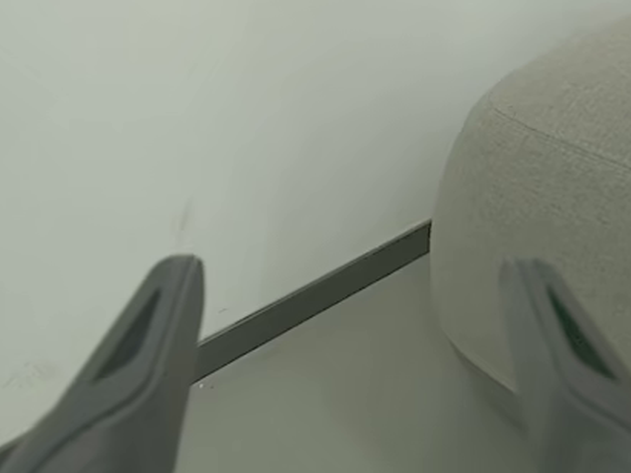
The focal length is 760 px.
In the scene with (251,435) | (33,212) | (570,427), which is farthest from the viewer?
(251,435)

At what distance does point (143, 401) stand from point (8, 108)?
0.59 meters

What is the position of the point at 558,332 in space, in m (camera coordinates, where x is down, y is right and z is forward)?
(0.011, 0.028, 0.085)

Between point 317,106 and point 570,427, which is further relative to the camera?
point 317,106

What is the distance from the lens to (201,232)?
78.1 centimetres

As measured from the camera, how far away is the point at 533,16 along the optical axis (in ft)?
3.01

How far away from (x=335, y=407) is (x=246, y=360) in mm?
125

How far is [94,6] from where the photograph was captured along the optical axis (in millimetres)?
614

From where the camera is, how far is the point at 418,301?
2.949 ft

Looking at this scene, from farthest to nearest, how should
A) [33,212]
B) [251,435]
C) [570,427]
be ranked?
[251,435]
[33,212]
[570,427]

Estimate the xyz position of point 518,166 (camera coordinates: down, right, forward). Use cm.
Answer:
(-5.1, 15.1, 55.0)

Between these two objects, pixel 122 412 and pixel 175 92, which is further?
pixel 175 92

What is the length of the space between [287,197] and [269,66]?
0.511 ft

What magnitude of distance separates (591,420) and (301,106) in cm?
72.4

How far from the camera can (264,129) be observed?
2.522 ft

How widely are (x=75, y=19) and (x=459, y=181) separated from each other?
34.0 centimetres

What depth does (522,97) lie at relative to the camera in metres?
0.56

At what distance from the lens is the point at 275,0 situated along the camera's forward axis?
70.5cm

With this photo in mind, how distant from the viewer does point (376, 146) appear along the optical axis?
0.87m

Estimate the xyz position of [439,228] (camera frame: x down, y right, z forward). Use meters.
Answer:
(-0.007, 0.111, 0.663)

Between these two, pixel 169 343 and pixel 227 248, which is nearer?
pixel 169 343

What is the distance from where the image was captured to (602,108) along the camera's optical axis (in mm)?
513

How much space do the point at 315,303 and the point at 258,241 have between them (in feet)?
0.41
